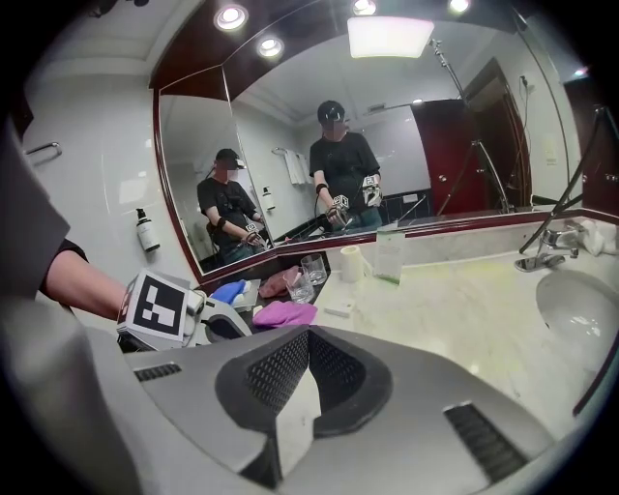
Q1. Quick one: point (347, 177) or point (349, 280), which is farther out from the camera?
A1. point (347, 177)

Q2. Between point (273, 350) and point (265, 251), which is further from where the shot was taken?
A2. point (265, 251)

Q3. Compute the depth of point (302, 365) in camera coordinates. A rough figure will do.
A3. 4 inches

